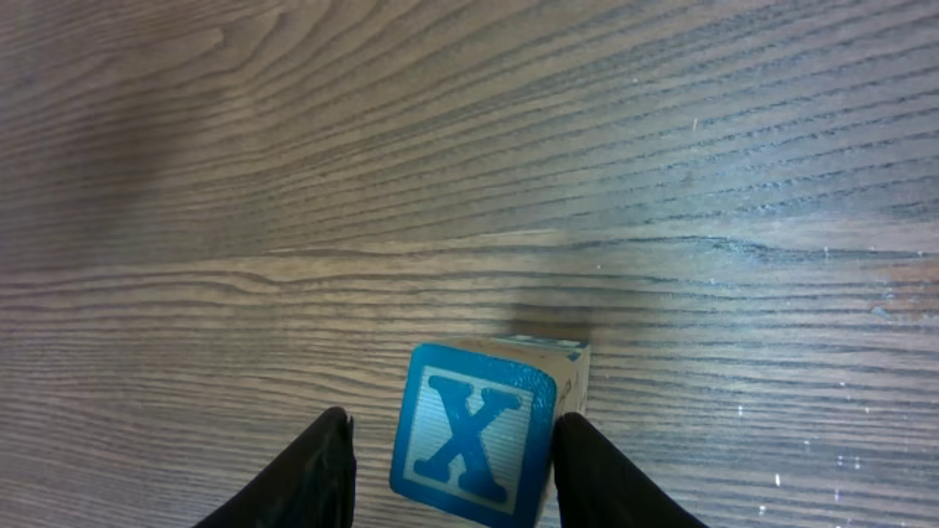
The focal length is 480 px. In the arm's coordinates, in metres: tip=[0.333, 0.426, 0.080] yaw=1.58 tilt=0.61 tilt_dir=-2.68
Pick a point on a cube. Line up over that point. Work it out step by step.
Cube: at (490, 387)
Spot straight below the gripper: (464, 436)
Error right in the image: about 0.007 m
Error up in the image: about 0.011 m
Image right, in the arm's axes = (cos(yaw), sin(yaw)) = (cos(1.58), sin(1.58)) = (-0.009, 1.000)
Image up, in the arm's axes = (-sin(yaw), cos(yaw)) = (-1.000, -0.009)
Move = error right * image right + error up * image up = 0.007 * (-0.009, 1.000) + 0.011 * (-1.000, -0.009) = (-0.011, 0.007) m
Target = tip + move = (0.333, 0.426) + (-0.011, 0.007) = (0.322, 0.433) m
Length of the move = sqrt((-0.011)^2 + 0.007^2) = 0.013 m
Lined up to begin with (within 0.02 m)? 0.013 < 0.02, so yes
